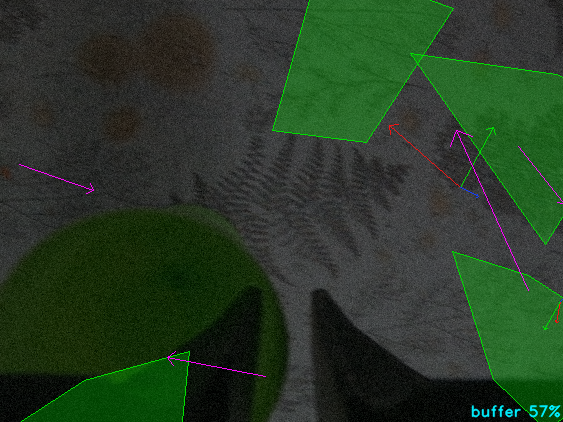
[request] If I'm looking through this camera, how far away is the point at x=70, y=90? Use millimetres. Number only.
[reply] 275
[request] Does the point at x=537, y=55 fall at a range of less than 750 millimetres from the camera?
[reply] yes
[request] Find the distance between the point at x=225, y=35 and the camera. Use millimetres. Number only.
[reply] 285
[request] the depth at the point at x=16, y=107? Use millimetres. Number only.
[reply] 272
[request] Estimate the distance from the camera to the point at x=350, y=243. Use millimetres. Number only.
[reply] 299
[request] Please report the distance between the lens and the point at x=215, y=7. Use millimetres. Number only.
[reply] 284
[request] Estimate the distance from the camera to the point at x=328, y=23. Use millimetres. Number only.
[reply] 292
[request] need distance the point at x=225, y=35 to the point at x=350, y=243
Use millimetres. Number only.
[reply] 153
